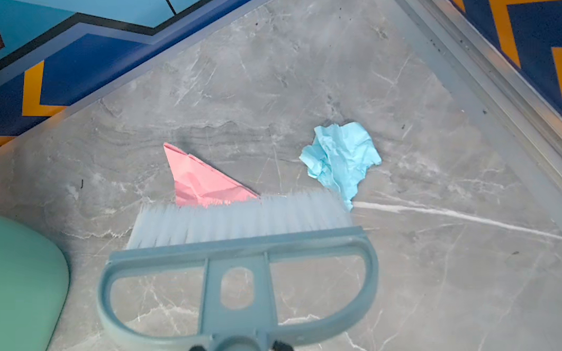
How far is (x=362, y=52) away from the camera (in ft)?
1.193

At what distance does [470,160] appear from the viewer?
1.018 feet

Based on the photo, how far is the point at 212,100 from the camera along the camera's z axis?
37.8 cm

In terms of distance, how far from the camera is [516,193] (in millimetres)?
296

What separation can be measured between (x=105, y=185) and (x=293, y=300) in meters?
0.227

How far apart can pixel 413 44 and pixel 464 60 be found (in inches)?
2.02

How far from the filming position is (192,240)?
14.9 cm

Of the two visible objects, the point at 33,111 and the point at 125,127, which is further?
the point at 33,111

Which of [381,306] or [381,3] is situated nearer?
[381,306]

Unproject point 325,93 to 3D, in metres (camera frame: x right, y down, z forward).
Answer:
(0.041, -0.077, 0.356)

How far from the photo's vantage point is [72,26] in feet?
1.199

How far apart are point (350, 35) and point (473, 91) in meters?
0.125

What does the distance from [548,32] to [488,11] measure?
6.6 cm

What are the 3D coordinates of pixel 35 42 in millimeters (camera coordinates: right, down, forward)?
(-272, -138, 359)

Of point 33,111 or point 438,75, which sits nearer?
point 438,75

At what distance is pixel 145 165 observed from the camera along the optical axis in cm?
36.7

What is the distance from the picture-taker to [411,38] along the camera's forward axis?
1.188 feet

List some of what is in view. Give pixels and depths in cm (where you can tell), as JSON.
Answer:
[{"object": "blue brush", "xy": [239, 221]}, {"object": "pink scrap", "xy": [201, 182], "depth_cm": 34.6}, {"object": "blue scrap", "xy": [341, 160], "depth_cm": 31.4}]
